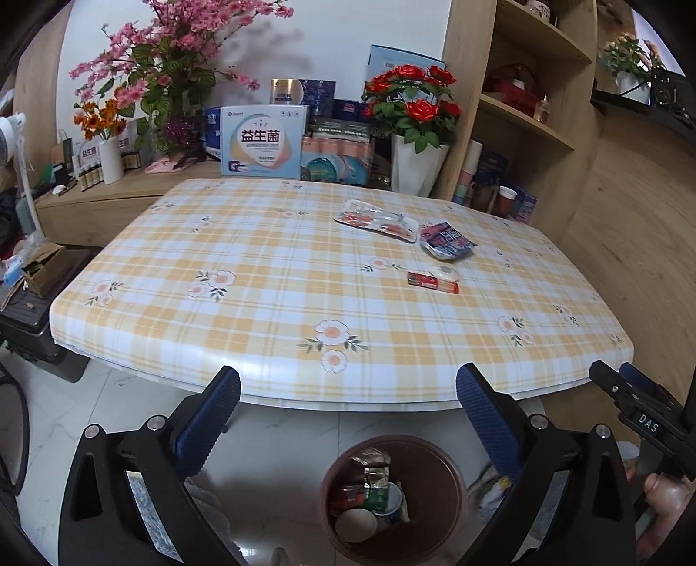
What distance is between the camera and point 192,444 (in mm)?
62

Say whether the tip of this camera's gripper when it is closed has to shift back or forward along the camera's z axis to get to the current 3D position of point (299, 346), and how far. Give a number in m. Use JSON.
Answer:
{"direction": "forward", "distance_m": 0.152}

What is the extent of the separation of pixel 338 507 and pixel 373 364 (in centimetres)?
44.4

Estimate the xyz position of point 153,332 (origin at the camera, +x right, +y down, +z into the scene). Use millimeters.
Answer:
(-229, 51, 255)

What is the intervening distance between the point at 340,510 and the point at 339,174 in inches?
33.49

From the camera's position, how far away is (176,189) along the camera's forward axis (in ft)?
1.908

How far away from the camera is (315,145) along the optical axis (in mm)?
652

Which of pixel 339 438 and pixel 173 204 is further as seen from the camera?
pixel 339 438

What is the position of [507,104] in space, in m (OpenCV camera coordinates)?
(0.577, -0.660, 0.653)

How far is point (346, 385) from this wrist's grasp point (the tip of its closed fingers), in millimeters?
149

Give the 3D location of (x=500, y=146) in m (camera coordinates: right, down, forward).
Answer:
(0.657, -0.606, 0.881)

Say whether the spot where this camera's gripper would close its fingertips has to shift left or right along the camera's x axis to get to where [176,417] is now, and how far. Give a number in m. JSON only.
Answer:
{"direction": "left", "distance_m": 0.054}

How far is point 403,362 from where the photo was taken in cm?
28.5

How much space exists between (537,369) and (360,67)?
3.512ft

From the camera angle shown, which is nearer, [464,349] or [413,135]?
[464,349]

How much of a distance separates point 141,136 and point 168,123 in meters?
0.144

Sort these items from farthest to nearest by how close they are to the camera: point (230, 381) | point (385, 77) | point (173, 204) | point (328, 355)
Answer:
1. point (385, 77)
2. point (173, 204)
3. point (328, 355)
4. point (230, 381)

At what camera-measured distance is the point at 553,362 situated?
307 millimetres

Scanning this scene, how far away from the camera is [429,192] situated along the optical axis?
777mm

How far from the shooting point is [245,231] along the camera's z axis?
1.466 ft

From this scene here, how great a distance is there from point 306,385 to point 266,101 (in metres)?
1.057

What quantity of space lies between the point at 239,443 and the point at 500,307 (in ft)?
2.266

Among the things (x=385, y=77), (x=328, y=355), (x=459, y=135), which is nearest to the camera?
(x=328, y=355)

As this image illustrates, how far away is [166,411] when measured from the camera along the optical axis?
0.597 metres

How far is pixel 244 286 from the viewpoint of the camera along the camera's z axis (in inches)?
13.38

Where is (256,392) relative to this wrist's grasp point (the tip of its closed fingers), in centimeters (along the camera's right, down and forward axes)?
(-9.2, 7.1, 12.1)
